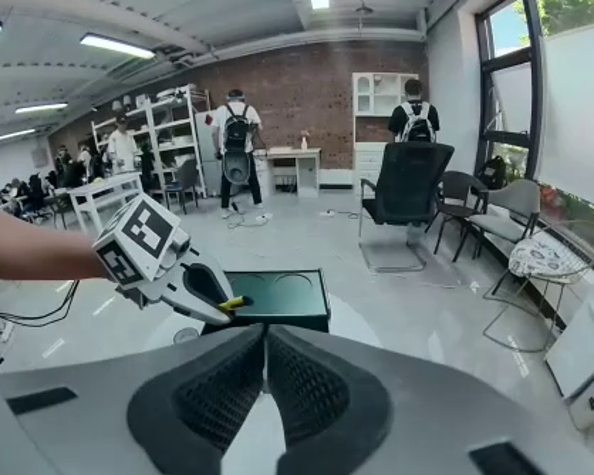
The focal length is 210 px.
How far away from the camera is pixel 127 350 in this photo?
1207 millimetres

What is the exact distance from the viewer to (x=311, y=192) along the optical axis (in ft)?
13.734

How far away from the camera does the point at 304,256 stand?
232.3 centimetres

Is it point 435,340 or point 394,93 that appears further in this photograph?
point 394,93

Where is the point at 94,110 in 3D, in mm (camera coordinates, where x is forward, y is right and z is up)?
(3833, -5703, 3575)

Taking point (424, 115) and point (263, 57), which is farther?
point (263, 57)

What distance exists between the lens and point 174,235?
0.232 metres

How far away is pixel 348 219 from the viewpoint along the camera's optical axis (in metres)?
3.121

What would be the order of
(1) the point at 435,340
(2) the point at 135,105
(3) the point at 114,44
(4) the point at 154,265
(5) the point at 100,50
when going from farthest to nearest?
(2) the point at 135,105
(5) the point at 100,50
(3) the point at 114,44
(1) the point at 435,340
(4) the point at 154,265

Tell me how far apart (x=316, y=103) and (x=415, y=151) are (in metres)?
3.275

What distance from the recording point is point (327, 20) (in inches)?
114.55

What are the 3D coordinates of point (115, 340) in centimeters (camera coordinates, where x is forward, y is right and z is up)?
(126.4, -138.5, -86.3)

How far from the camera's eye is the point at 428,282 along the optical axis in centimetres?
183.8

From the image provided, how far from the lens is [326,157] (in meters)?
4.369

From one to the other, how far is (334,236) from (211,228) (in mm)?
1784

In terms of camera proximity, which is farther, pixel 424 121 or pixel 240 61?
pixel 240 61

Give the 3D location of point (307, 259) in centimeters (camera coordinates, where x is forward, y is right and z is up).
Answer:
(226.3, 11.3, -23.2)

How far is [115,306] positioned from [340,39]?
528.2 centimetres

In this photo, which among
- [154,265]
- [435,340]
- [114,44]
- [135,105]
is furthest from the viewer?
[135,105]

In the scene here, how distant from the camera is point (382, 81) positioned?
3.393m

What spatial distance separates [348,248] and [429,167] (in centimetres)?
121.3

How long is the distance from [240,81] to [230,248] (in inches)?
146.17

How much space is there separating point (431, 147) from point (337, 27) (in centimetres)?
374.3
